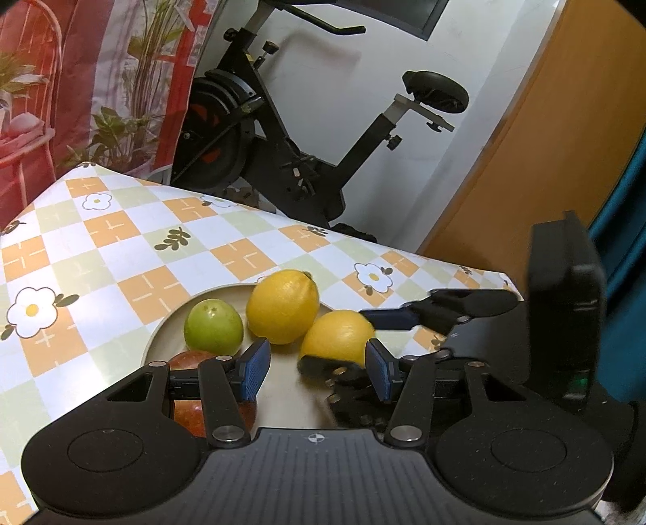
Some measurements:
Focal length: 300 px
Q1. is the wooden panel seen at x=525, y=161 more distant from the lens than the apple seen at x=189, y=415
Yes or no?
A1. yes

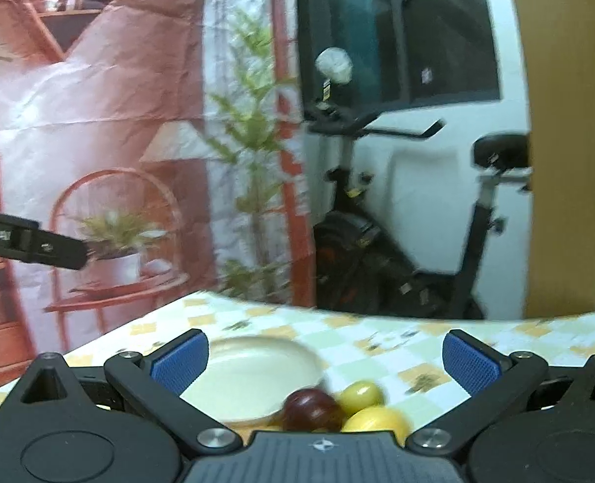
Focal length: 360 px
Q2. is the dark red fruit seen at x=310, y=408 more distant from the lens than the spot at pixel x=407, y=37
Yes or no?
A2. no

